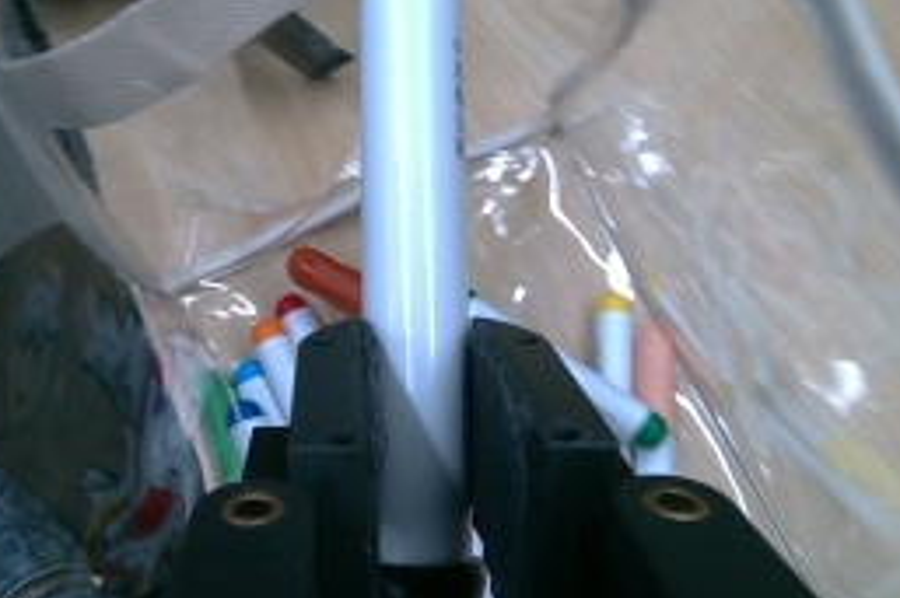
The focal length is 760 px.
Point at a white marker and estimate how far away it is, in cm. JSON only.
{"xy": [411, 166], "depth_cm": 11.7}
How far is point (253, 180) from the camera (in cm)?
35.0
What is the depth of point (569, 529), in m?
0.077
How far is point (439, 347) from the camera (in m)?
0.110
